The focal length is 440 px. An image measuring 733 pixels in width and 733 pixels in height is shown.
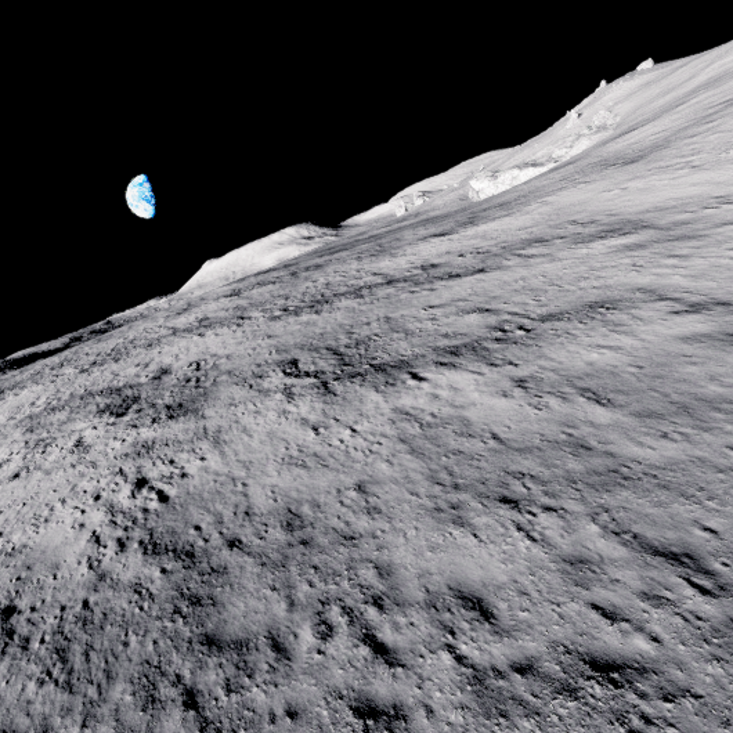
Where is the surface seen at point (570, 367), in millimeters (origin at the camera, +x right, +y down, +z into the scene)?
(7478, -35, 16996)

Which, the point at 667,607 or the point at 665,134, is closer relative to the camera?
the point at 667,607

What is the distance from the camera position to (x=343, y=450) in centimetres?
1584

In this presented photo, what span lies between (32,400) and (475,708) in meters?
50.2

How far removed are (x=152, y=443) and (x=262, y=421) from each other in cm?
586

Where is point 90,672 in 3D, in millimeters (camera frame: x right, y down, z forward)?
(-6328, 6954, 10120)

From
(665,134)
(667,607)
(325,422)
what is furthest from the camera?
(665,134)

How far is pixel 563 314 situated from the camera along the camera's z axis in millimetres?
21225

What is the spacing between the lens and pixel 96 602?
39.7 ft

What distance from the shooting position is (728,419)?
499 inches

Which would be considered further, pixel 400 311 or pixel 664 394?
pixel 400 311

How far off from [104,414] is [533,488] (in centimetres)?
2698

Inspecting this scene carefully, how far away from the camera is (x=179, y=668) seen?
9714mm

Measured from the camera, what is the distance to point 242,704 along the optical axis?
28.6 feet

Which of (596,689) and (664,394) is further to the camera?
(664,394)

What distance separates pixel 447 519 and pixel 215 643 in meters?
6.14

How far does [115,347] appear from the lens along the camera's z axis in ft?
183

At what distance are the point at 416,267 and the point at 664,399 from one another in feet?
89.1

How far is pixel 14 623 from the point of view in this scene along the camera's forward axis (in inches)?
481

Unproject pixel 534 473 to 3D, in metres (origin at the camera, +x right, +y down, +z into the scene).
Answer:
(4.49, 2.86, 12.53)

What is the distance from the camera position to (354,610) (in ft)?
32.9

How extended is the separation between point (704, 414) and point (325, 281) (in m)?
39.3

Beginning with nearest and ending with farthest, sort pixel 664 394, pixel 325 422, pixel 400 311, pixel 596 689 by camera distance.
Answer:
pixel 596 689, pixel 664 394, pixel 325 422, pixel 400 311
